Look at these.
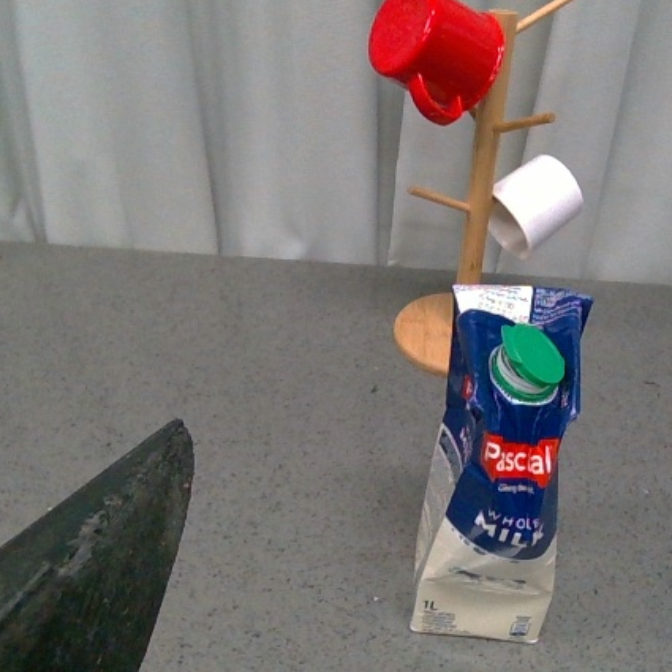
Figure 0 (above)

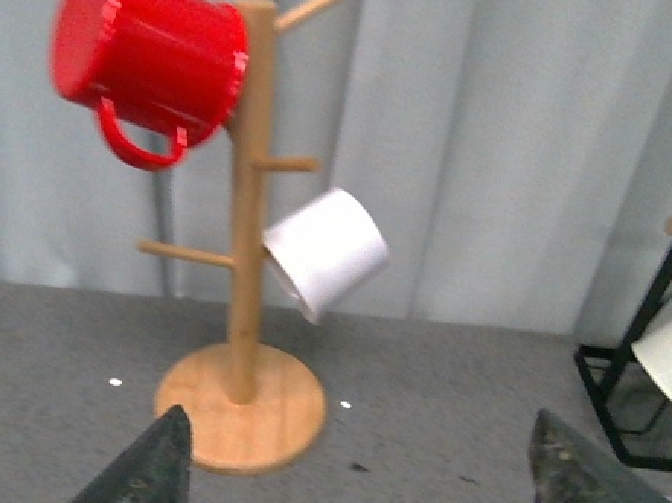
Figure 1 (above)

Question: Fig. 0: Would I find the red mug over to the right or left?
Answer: Right

